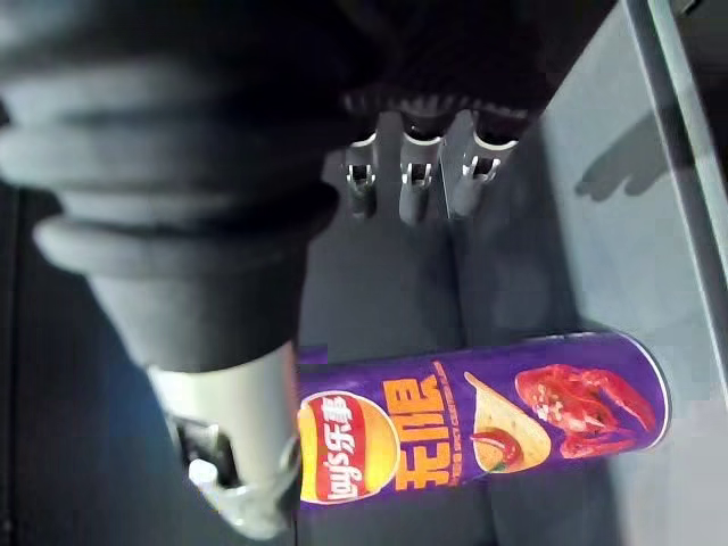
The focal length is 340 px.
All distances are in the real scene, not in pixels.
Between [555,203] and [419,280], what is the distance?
0.539ft

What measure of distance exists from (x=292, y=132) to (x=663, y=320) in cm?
18.3

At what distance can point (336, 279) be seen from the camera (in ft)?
1.152

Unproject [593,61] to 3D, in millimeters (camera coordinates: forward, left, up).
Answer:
(178, -124, 117)

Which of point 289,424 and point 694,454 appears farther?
point 694,454

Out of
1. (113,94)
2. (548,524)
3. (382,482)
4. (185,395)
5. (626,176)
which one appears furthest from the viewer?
(548,524)

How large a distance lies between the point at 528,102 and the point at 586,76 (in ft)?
0.496

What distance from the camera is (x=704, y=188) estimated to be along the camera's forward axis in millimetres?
135

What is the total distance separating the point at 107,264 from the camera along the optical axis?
4.7 centimetres

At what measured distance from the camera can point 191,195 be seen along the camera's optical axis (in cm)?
4.4

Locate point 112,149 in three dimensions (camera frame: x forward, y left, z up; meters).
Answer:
(0.041, 0.029, 0.016)

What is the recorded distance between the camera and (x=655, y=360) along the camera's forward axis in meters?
0.156

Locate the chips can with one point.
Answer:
[512, 414]

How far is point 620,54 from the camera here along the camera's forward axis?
6.39 inches

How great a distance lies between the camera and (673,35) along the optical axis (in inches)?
5.63

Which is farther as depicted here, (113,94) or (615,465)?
(615,465)

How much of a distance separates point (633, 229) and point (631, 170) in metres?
0.028

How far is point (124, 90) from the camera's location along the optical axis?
1.51 inches
